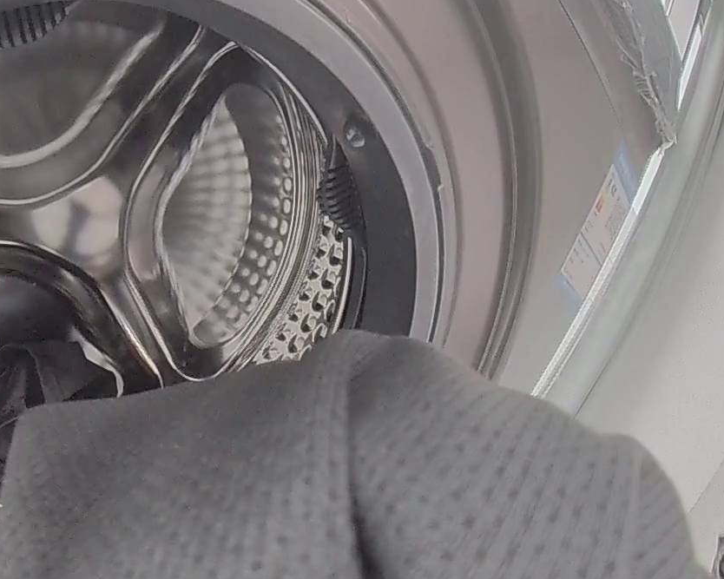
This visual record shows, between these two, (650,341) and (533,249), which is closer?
(533,249)

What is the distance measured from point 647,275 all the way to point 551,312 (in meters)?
2.162

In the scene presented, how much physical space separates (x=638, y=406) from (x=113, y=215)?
7.833 feet

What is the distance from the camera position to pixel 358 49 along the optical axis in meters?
0.161

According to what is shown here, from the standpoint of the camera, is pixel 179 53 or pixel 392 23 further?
pixel 179 53

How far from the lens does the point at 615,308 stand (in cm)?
201.9

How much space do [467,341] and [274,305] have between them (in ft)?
1.040

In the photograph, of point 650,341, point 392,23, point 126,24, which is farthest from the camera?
point 650,341

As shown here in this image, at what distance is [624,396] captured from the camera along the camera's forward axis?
2.095 meters

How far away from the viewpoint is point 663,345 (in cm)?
204.8

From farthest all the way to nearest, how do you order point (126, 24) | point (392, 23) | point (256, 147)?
point (256, 147) > point (126, 24) > point (392, 23)

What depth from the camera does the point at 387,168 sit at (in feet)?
0.640

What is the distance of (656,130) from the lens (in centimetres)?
31.4

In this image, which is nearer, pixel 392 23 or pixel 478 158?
pixel 392 23

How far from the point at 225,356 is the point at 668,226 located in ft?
7.546

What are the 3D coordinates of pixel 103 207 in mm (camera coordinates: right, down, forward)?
(-229, -79, 363)

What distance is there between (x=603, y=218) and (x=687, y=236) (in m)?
2.338

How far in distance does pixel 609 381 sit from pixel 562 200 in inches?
89.08

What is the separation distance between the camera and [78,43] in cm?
32.3

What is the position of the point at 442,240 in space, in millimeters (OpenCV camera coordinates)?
(39, -24, 222)

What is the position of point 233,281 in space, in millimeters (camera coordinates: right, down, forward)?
(-152, -11, 522)

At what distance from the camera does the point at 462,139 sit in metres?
0.215

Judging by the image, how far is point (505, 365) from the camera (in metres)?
0.303
